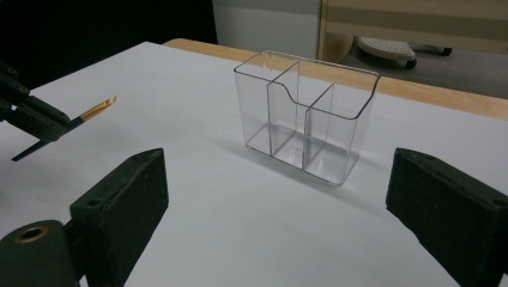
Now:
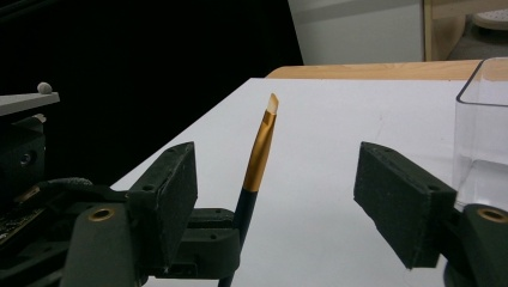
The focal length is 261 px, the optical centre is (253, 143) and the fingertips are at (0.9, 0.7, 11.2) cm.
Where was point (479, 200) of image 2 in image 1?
[262, 146]
